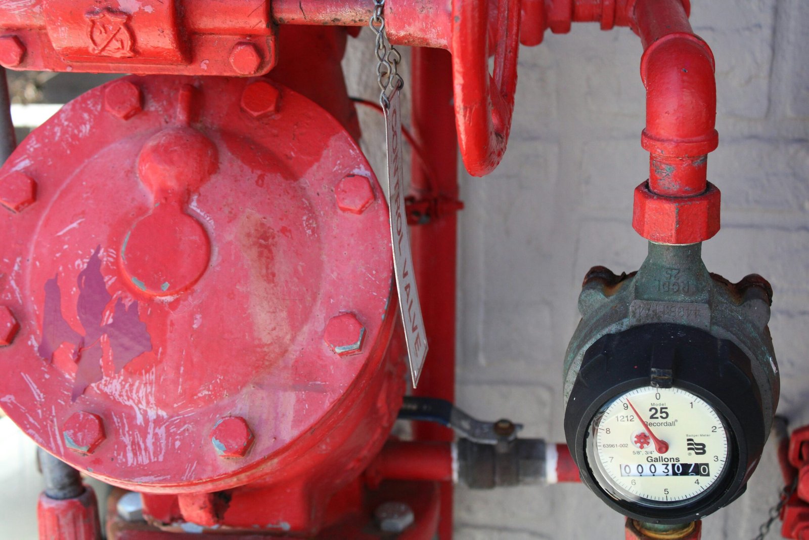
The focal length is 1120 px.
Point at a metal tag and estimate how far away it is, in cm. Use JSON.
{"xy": [402, 243], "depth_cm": 53.9}
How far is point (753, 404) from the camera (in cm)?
53.7
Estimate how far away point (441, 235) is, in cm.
80.6
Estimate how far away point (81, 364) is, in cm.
56.0
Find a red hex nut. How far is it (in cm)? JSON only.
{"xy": [676, 216], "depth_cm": 53.1}
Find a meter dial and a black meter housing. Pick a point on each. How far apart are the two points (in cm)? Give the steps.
Meter dial: pixel (658, 446), depth ≈ 56.3 cm
Black meter housing: pixel (667, 371), depth ≈ 52.9 cm
Difference across the image ≈ 4.1 cm
Depth difference = 56.3 - 52.9 = 3.4 cm
Straight-line distance = √(difference across the image² + depth difference²) = √(4.1² + 3.4²) = 5.3 cm
